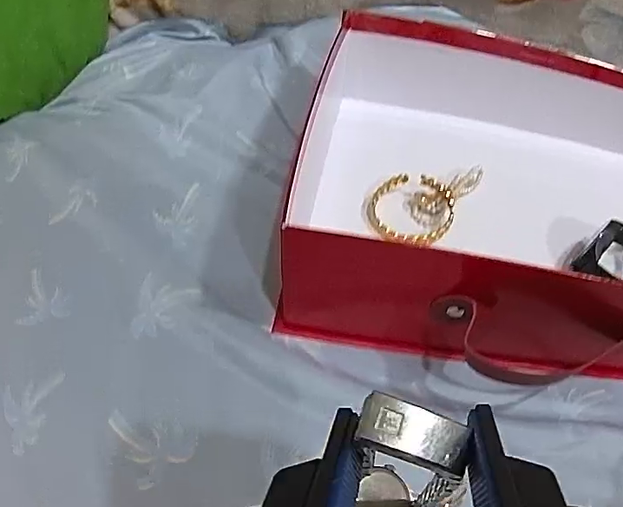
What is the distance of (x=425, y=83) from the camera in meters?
0.44

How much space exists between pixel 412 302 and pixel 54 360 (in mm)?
216

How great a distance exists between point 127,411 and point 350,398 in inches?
4.97

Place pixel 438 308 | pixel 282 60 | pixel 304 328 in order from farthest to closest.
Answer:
1. pixel 282 60
2. pixel 304 328
3. pixel 438 308

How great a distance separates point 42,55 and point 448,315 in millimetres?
464

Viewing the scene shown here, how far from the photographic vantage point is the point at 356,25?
410 mm

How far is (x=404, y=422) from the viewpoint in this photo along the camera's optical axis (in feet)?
0.40

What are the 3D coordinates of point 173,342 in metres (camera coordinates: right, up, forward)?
(-0.083, -0.051, 0.308)

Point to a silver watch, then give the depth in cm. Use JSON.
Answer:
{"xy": [408, 428], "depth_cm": 12.0}

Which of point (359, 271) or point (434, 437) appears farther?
point (359, 271)

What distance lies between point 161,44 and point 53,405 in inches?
15.33

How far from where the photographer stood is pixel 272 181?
0.41 meters

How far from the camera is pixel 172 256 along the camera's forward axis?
13.92 inches

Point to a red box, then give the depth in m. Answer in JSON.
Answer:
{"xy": [525, 328], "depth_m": 0.283}

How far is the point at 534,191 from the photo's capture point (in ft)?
1.34

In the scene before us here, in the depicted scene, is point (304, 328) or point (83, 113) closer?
point (304, 328)

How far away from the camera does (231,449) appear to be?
26.7 cm

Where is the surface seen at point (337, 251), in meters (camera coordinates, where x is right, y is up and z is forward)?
(0.012, 0.001, 0.260)

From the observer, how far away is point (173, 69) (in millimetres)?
476
